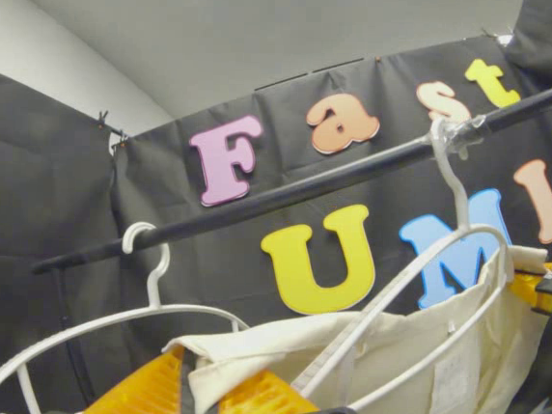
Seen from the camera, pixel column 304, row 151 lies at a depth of 39.6 in.
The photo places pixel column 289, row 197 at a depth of 9.7 in.
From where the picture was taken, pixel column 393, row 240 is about 32.2 in away.
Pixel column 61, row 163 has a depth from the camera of 34.5 in.
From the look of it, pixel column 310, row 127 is 40.8 in from the camera.
